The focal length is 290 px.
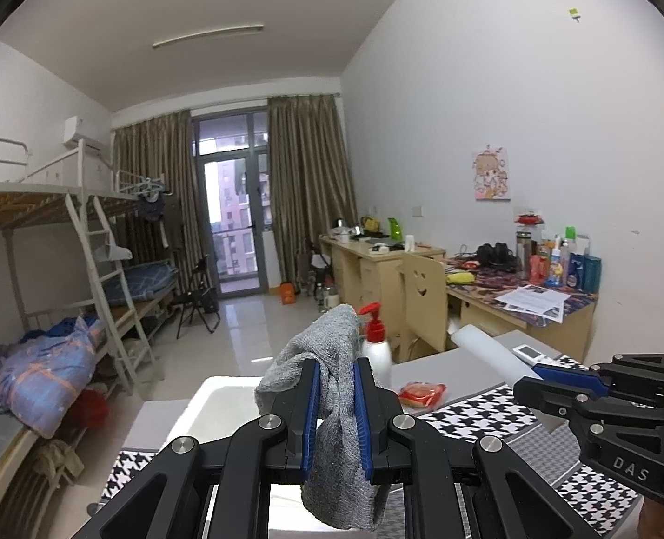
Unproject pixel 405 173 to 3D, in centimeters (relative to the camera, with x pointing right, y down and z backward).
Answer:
(64.8, -86.6, -240.9)

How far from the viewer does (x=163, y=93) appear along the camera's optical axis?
2914mm

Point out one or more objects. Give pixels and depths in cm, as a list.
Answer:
- grey sock (333, 337): 12.8 cm

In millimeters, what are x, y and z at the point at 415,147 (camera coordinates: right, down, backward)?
(684, -1026, -2176)

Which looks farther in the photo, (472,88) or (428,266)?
(472,88)

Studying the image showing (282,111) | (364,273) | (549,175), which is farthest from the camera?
(282,111)

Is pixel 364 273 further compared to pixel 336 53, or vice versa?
pixel 336 53

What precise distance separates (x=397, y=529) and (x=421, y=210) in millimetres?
2293

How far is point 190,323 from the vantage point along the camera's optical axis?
2.984 metres

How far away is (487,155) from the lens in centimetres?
140.3

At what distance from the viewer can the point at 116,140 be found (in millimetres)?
2910

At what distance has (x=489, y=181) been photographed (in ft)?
4.695

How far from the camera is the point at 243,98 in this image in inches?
131.12

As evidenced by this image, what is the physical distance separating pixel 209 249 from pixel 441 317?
3344 mm

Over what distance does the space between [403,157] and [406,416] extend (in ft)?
8.604

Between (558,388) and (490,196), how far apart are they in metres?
1.634

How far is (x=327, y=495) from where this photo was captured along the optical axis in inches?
3.27

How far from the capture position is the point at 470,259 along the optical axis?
1440 millimetres
